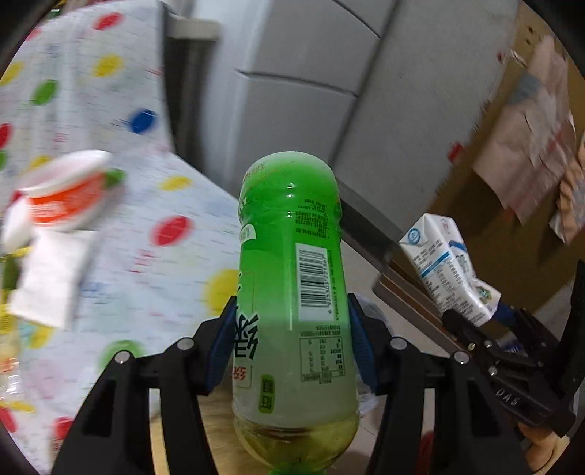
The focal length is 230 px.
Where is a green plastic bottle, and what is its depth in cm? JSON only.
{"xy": [293, 376], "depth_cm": 7.9}
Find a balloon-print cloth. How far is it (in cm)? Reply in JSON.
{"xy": [167, 221], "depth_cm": 23.6}
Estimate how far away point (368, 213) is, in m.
0.96
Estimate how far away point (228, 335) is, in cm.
9.3
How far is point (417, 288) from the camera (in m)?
0.93
